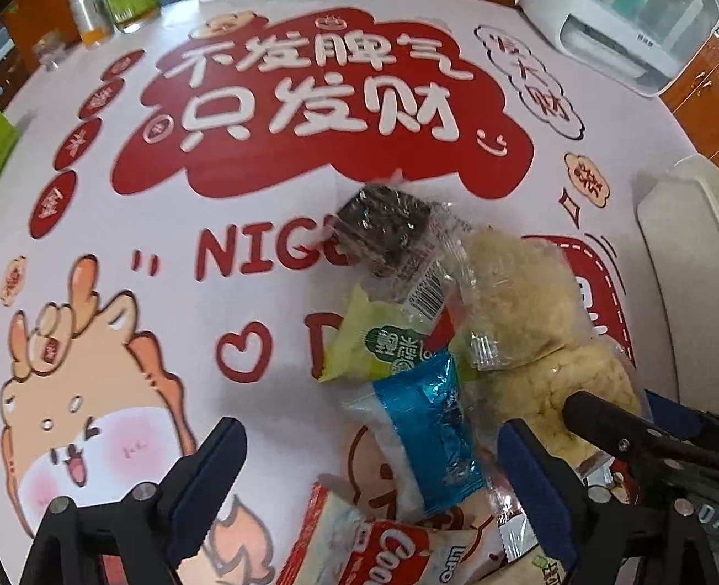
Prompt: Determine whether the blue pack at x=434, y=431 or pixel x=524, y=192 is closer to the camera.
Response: The blue pack at x=434, y=431 is closer.

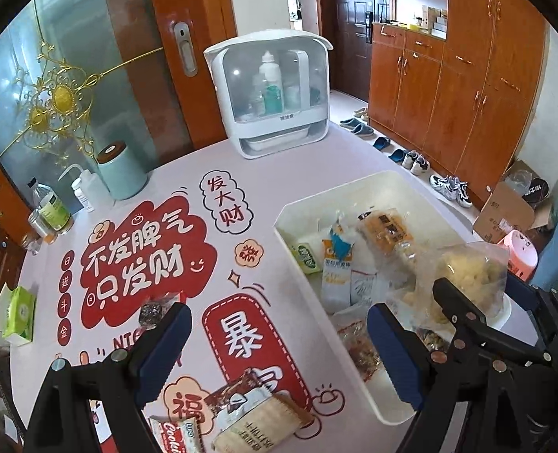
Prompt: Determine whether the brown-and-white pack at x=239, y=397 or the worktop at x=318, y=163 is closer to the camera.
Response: The brown-and-white pack is closer.

